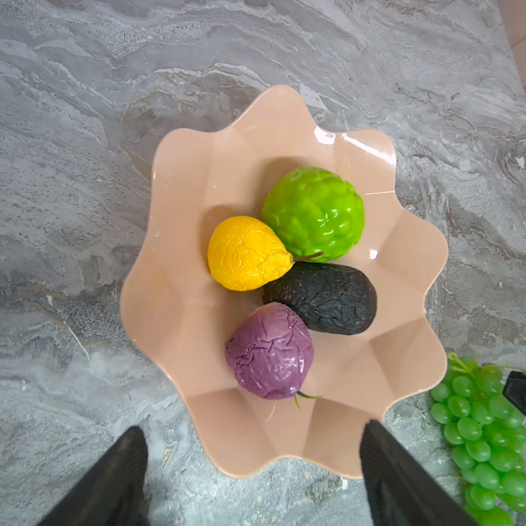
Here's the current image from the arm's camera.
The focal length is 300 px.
Q1. If the dark pebbled avocado were mistakenly moved to exactly where the small yellow plastic fruit @ [248, 256] is, would it shift to the right or left?
Options: right | left
A1. left

Q2. Which direction, right or left, do you sweep the bumpy bright-green ball to get it closer to the gripper, as the camera sees it?
Options: left | right
A2. left

Q3. Quick one: tapping the small yellow plastic fruit @ [248, 256] to move it nearer the dark pebbled avocado. left or right side, as seen in the image?
Options: right | left
A3. left

Q4. If the gripper needs to reach the bumpy bright-green ball, does it go left or right from the camera's viewpoint?
Options: right | left
A4. right

